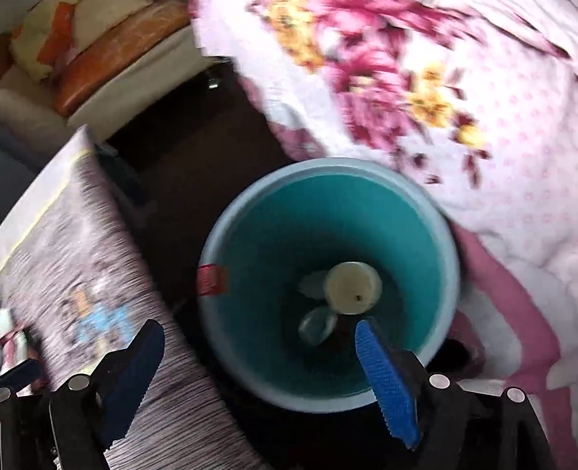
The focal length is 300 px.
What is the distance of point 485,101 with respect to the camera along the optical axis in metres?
0.155

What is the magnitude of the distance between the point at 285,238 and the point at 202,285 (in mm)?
134

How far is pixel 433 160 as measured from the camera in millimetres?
220

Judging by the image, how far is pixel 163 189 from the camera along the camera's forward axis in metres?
0.987

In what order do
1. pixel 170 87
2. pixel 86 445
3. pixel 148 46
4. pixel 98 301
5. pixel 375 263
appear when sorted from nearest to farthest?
pixel 86 445 < pixel 98 301 < pixel 375 263 < pixel 148 46 < pixel 170 87

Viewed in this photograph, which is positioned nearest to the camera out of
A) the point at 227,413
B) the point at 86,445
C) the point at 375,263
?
the point at 86,445

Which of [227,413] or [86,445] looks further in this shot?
[227,413]

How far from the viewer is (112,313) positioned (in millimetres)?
220

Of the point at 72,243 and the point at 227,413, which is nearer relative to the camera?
the point at 227,413

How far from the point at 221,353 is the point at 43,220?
33.1 centimetres

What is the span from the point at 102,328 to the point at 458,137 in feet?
1.083

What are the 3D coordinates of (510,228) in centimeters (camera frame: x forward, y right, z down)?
(14.8, 14.1, -0.6)

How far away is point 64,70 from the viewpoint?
3.016ft

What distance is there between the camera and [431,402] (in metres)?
0.064

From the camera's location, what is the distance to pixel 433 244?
0.251 m

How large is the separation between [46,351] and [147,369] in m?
0.262

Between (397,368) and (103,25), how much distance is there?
62.52 inches

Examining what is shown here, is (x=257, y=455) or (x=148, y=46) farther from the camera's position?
(x=148, y=46)

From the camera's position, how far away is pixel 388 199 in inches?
11.52

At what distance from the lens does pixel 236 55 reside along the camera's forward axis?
48.7 centimetres

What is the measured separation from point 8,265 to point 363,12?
1.898 ft

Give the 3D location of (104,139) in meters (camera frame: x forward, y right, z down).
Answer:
(0.983, -0.731, -0.397)

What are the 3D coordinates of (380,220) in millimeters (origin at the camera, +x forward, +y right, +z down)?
(334, 107, -17)
